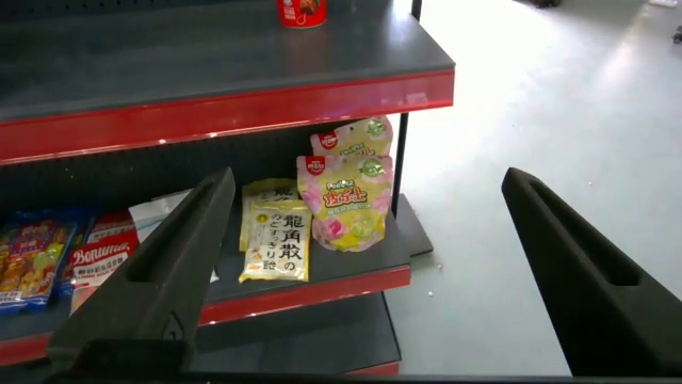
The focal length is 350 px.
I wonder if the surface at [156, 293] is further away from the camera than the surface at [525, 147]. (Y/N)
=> N
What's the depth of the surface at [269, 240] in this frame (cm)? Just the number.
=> 72.4
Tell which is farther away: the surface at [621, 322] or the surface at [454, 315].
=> surface at [454, 315]
